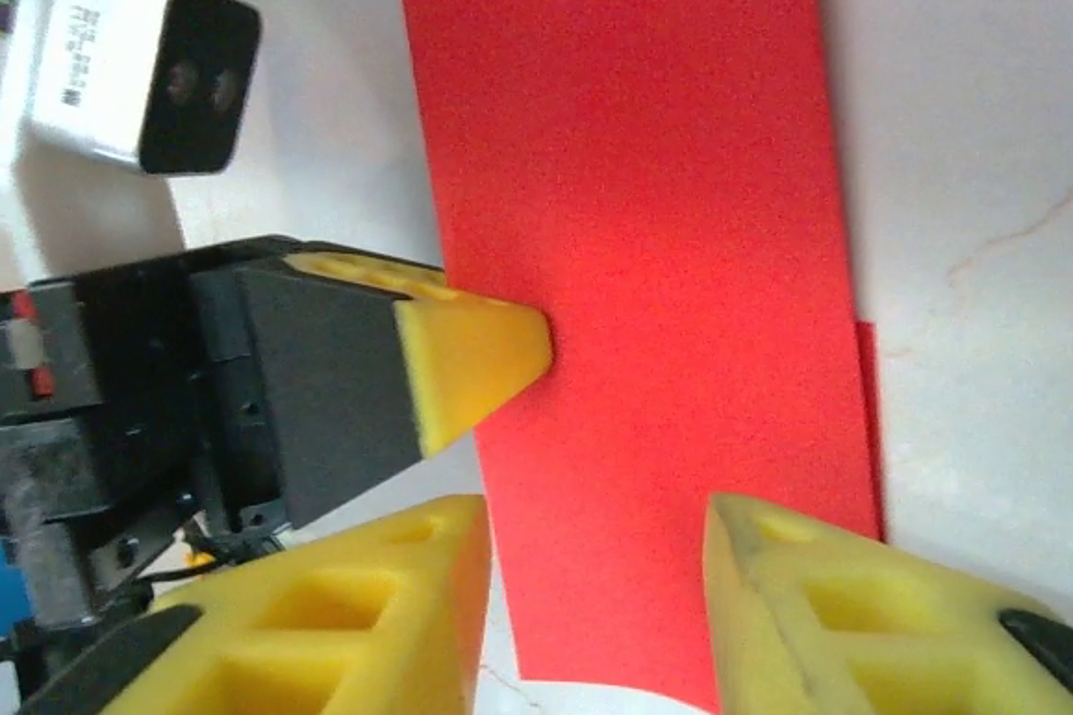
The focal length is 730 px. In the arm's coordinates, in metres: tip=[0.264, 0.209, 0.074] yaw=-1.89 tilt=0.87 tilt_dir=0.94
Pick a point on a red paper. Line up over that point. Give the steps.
Red paper: pixel (614, 12)
Spot straight below the gripper: (860, 399)
Gap right in the picture ≈ -0.059 m
Gap up in the picture ≈ 0.073 m
Picture right, in the arm's axes = (cos(yaw), sin(yaw)) = (cos(-1.89), sin(-1.89)) = (-0.314, -0.949)
Picture up, in the arm's axes = (-sin(yaw), cos(yaw)) = (0.949, -0.314)
Move = gap right × picture right + gap up × picture up = -0.059 × (-0.314, -0.949) + 0.073 × (0.949, -0.314) = (0.088, 0.033) m
Goal = tip + move = (0.264, 0.209) + (0.088, 0.033) = (0.352, 0.242) m
Length of the move = √(0.088² + 0.033²) = 0.094 m
Lined up already (within 0.02 m)? 0.094 ≥ 0.02, so no
